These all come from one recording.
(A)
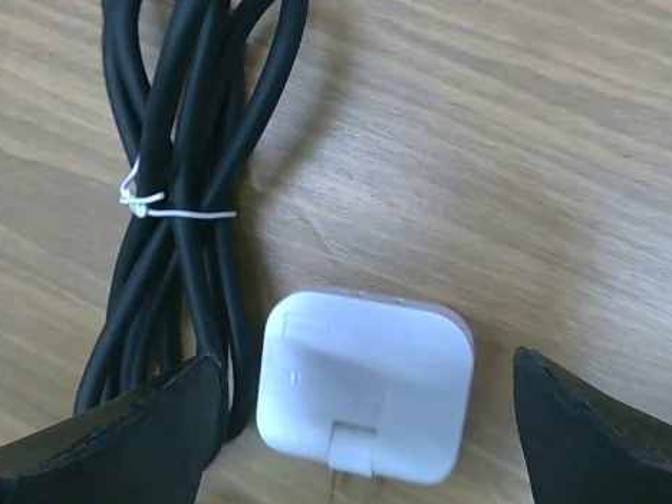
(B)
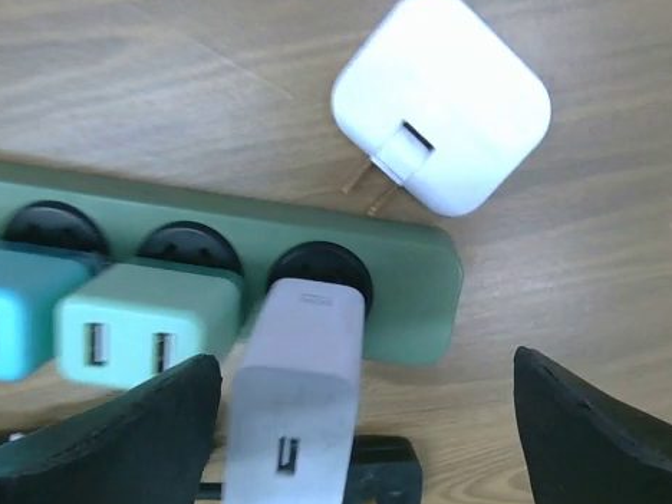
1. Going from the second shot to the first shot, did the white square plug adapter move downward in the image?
yes
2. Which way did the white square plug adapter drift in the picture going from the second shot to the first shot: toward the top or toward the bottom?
toward the bottom
